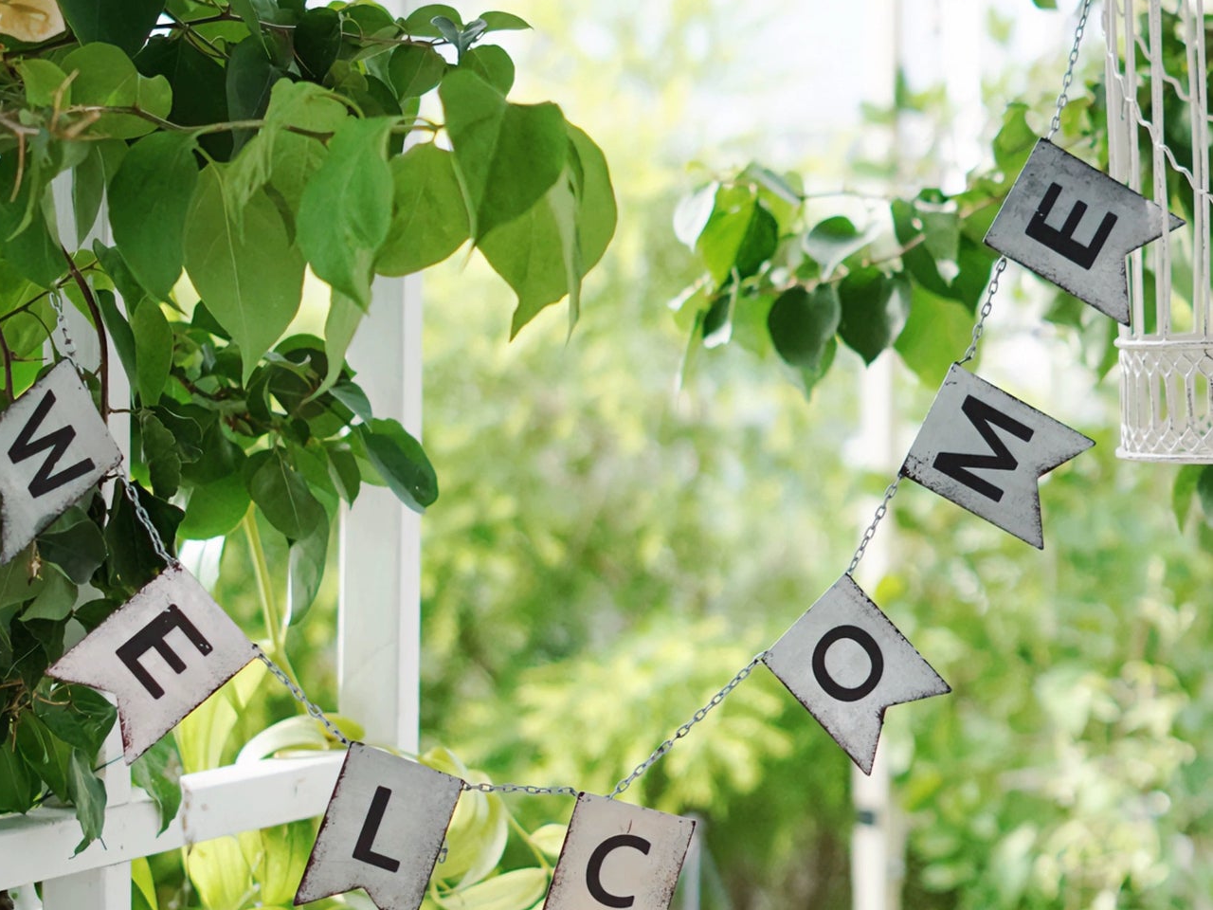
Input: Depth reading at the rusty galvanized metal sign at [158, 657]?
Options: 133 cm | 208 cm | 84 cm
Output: 208 cm
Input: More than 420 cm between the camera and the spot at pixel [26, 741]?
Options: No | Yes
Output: No
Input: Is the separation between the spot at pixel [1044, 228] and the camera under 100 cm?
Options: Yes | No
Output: No
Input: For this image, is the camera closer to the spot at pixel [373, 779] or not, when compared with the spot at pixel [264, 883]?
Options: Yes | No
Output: Yes
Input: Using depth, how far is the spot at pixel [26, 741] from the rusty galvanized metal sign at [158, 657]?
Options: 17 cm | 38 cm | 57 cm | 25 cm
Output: 17 cm
